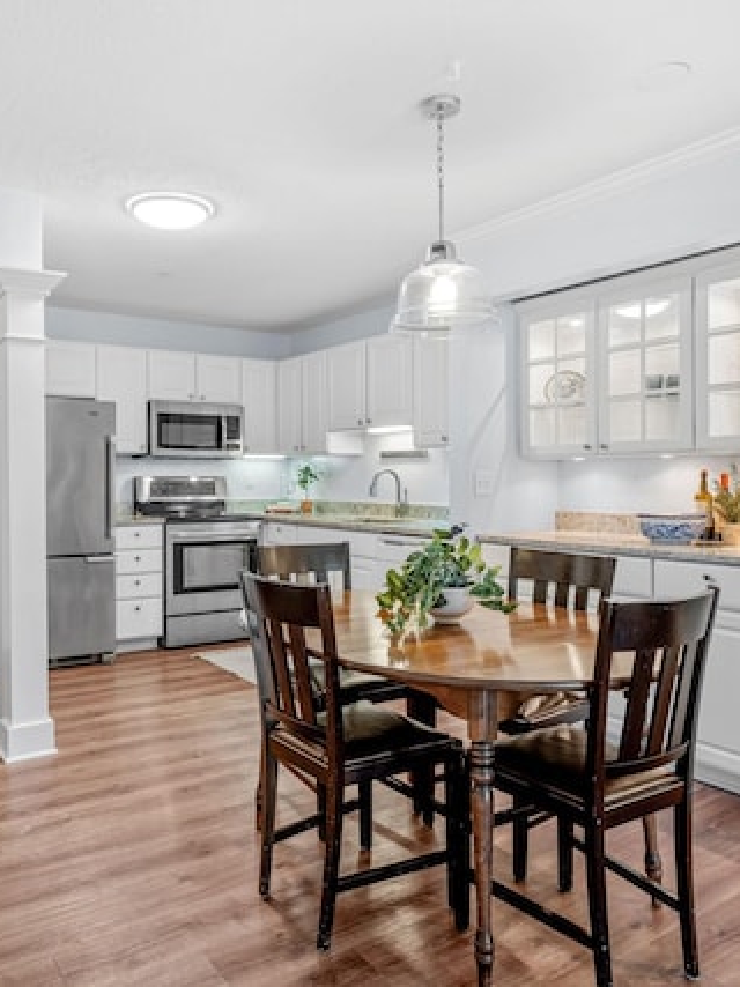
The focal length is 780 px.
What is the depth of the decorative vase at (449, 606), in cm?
230.9
